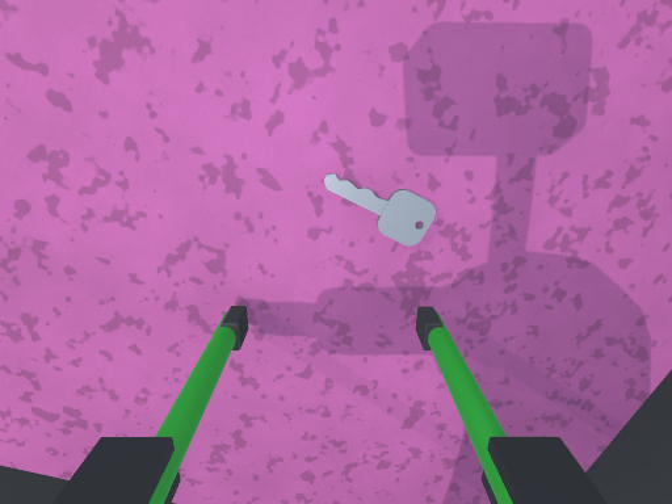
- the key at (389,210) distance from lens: 16.4 cm
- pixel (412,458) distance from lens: 22.2 cm
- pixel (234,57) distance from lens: 14.3 cm
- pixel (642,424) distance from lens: 106.6 cm
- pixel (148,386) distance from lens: 19.5 cm
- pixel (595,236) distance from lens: 17.7 cm
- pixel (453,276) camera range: 18.0 cm
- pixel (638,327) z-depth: 19.6 cm
